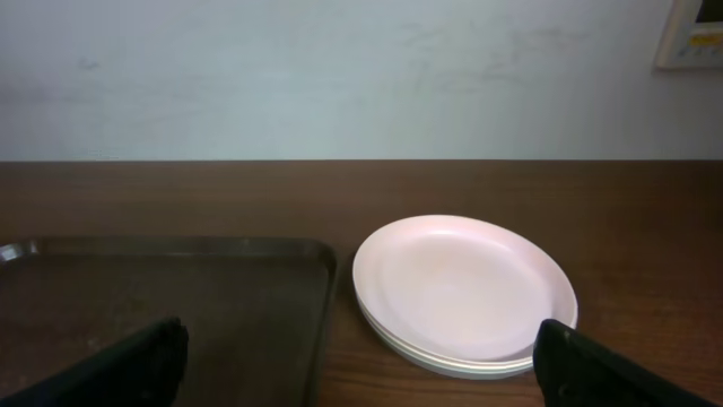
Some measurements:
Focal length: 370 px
So how far away from us is the surface at x=373, y=59 in this picture? Tell me briefly.
Estimated at 55.0 centimetres.
quick q: the surface at x=559, y=87 farther from cam than the surface at x=247, y=329?
yes
What is the depth value of the surface at x=34, y=254? Tell me briefly.
About 43.5 centimetres from the camera.
Give me the range from the camera to the surface at x=588, y=252. Tell me briefly.
Roughly 38.3 centimetres from the viewpoint.
